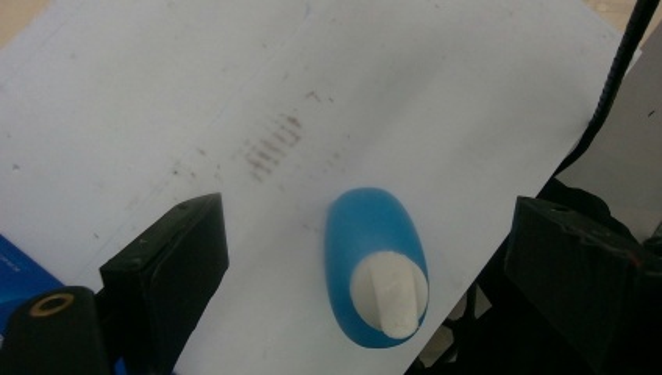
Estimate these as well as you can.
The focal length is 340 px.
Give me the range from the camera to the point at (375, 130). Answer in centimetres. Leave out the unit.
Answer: 34.5
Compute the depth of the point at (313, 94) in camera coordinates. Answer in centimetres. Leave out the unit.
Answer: 34.4
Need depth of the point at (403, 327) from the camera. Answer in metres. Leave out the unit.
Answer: 0.135
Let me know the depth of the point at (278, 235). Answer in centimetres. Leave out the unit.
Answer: 33.0
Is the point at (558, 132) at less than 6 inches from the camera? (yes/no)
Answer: No
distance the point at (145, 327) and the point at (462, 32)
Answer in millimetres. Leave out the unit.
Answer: 395
